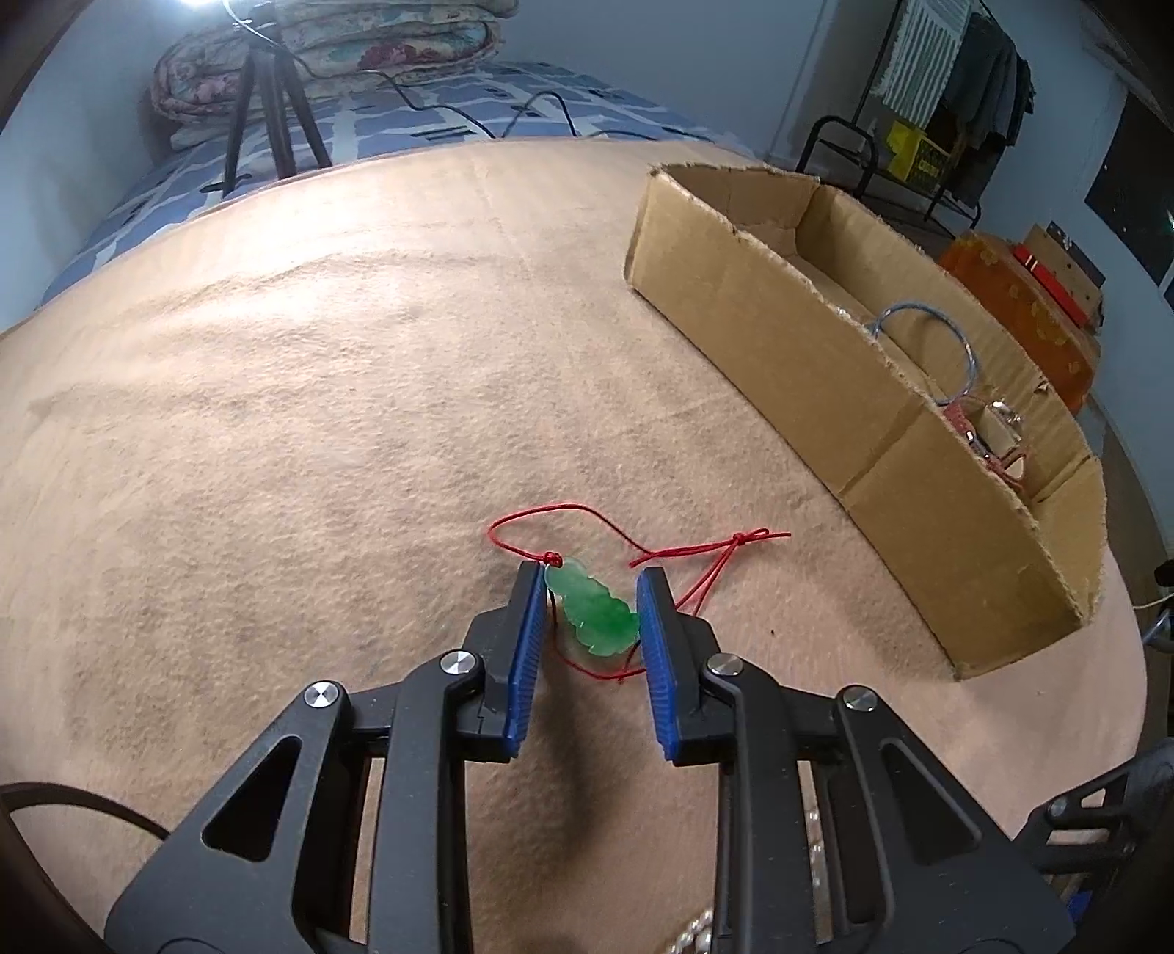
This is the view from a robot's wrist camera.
How many inches is the green jade pendant from the camera along each axis? The axes are x right, y up, z backward; give signed x, y, z.
=> (0.2, -1.6, -4.6)
